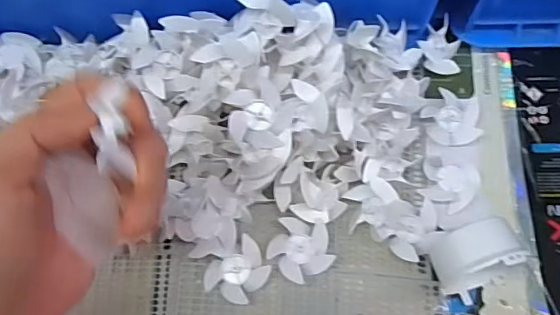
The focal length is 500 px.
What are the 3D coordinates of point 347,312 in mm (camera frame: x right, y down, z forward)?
(41, 95, 306)

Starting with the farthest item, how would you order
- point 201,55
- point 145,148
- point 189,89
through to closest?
point 189,89 > point 201,55 > point 145,148

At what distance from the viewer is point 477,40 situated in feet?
1.159

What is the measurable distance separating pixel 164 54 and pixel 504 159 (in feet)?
0.768

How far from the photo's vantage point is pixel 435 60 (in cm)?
34.9

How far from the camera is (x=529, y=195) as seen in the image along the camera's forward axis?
32.8cm

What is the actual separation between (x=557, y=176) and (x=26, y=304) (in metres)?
0.316

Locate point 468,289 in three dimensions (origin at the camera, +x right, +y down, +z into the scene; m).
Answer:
(0.115, 0.081, 0.307)

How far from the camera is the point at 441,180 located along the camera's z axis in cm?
32.2

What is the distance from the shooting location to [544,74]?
352 mm

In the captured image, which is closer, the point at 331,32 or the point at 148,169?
the point at 148,169

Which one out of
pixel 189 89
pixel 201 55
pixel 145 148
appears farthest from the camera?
pixel 189 89

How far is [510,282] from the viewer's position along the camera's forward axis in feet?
1.010

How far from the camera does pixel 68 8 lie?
1.178ft

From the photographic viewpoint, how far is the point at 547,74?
0.352m

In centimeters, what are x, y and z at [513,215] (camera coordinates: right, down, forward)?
(15.0, 3.7, 32.3)

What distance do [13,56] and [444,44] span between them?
0.992 ft

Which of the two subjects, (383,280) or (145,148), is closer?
(145,148)

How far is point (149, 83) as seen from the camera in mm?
315

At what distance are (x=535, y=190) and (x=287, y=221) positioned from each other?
0.539ft

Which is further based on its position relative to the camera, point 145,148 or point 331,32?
point 331,32

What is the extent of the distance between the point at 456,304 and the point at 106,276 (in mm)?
217

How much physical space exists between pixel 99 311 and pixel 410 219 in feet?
0.664
